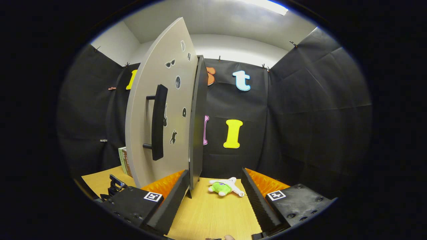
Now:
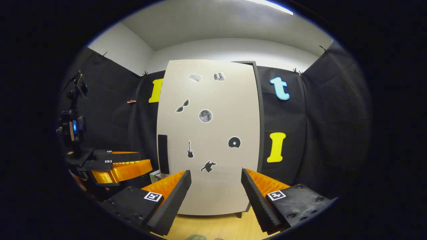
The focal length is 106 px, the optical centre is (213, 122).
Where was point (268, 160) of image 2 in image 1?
[224, 145]
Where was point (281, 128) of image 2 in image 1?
[237, 115]
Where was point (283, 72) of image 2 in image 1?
[249, 67]
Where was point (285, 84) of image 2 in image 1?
[247, 77]
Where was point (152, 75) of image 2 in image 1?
[133, 65]
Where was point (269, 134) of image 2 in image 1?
[225, 120]
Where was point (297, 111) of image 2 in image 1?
[257, 102]
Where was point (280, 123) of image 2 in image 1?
[237, 111]
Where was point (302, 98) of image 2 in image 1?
[265, 91]
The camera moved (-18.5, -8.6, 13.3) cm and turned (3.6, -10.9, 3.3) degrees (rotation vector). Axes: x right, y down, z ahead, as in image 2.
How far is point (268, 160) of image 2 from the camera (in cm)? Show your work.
In image 1: (224, 145)
Lens distortion: too large to triangulate
Depth ≈ 82.5 cm
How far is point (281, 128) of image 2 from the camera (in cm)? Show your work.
In image 1: (237, 115)
Lens distortion: too large to triangulate
Depth ≈ 82.5 cm
